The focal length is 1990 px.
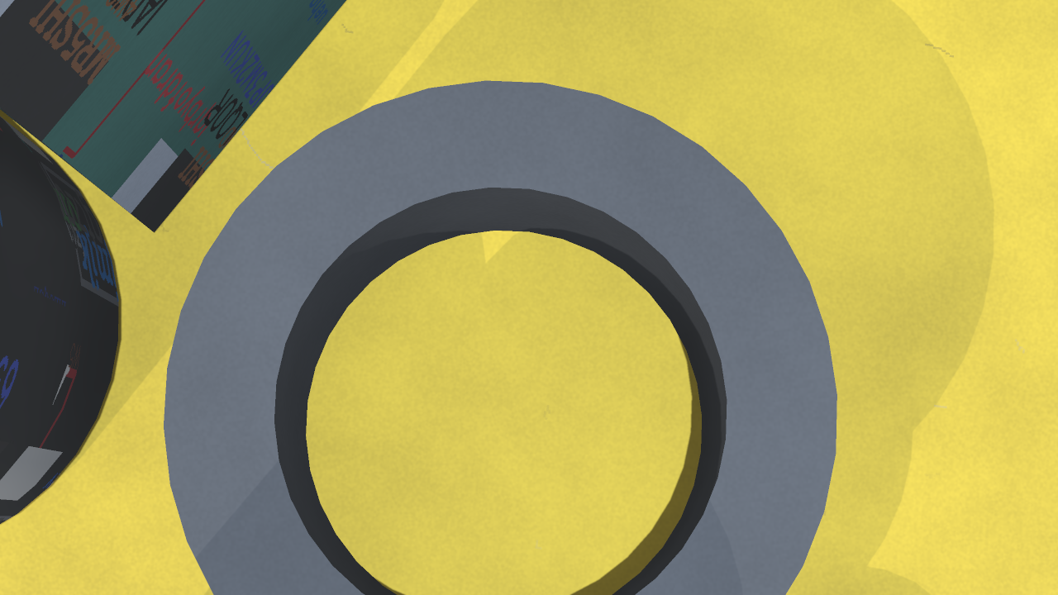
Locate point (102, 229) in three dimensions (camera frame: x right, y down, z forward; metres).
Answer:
(-0.083, -0.013, 0.385)

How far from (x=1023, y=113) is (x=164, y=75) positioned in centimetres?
16.9

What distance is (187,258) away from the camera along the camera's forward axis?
15.15 inches

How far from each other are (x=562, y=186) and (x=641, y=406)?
6.1 centimetres

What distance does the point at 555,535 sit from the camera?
0.378 m

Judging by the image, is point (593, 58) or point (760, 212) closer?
point (760, 212)

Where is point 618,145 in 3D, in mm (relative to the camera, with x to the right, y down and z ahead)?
(15, -26, 339)

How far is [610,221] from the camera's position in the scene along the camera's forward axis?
34.2cm

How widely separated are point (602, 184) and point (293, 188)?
0.053m

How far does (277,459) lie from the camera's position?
0.332 m

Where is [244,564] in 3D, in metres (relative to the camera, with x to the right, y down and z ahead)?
(-0.047, 0.044, 0.330)

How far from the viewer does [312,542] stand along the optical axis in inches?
13.02

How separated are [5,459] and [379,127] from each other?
0.275 feet

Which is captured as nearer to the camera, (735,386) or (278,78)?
(735,386)

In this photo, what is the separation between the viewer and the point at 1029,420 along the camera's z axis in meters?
0.381

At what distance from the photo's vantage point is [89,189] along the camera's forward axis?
386mm

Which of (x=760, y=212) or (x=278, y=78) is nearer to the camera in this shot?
(x=760, y=212)

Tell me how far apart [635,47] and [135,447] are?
124 mm

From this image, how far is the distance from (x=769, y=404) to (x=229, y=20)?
0.111 metres

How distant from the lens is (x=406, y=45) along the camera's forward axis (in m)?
0.390

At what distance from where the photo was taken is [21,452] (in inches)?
13.28
